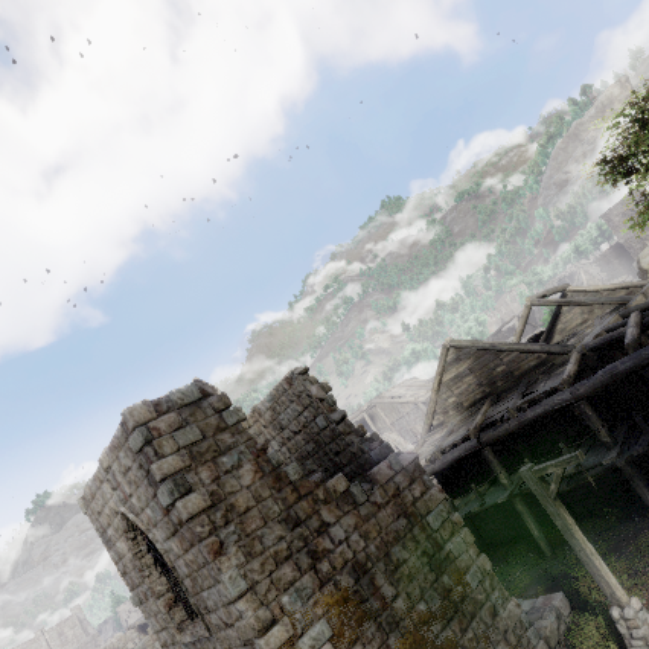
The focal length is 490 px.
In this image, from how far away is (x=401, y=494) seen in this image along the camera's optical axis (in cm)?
1154

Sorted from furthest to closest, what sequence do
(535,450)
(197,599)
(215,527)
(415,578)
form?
(535,450)
(415,578)
(197,599)
(215,527)

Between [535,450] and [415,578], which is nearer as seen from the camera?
[415,578]

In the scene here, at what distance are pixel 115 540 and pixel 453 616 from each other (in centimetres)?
856

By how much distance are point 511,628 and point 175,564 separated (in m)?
8.06

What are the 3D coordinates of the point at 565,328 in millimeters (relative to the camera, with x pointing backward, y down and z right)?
(-31090, 440, 15779)

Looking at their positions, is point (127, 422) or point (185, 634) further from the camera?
point (185, 634)

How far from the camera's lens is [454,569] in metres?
11.1

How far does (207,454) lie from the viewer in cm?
968

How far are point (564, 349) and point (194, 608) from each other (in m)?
15.1

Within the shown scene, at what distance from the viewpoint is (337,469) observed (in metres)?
14.3

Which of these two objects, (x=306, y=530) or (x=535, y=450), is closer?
(x=306, y=530)

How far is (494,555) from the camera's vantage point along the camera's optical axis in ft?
66.6

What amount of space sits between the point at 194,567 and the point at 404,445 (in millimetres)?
27987

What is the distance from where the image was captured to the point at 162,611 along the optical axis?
11.1 meters

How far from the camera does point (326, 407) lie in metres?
14.1

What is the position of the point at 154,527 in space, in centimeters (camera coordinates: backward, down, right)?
(-1009, 436, -358)

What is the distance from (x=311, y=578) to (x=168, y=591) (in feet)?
13.7

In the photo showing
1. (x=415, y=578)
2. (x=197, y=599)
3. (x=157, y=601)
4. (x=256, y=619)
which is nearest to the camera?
(x=256, y=619)

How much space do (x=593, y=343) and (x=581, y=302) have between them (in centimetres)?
959

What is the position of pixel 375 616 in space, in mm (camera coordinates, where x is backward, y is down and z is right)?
(-9415, 6071, 1052)

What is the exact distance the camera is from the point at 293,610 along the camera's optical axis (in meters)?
8.72

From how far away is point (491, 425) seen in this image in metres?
20.2
